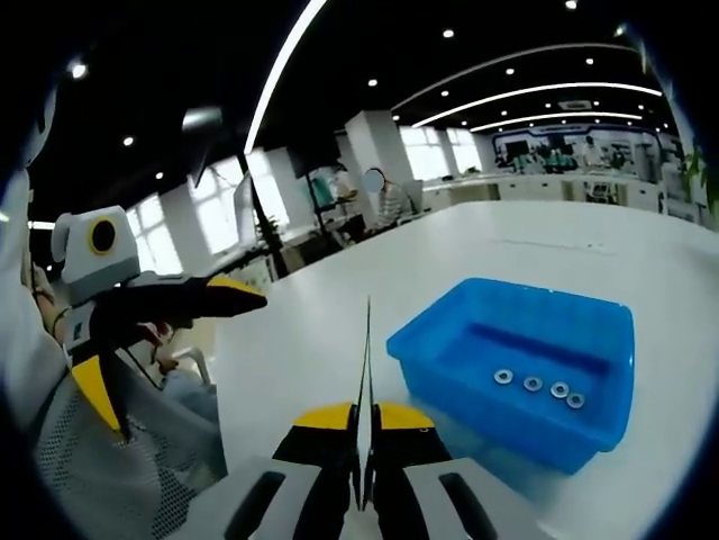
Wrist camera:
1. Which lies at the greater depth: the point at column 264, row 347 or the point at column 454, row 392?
the point at column 264, row 347
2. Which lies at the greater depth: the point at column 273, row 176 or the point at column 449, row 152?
the point at column 449, row 152
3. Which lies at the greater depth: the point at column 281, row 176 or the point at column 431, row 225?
the point at column 281, row 176
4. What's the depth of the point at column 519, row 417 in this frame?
0.090 m
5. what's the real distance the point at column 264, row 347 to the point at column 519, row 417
0.326 m
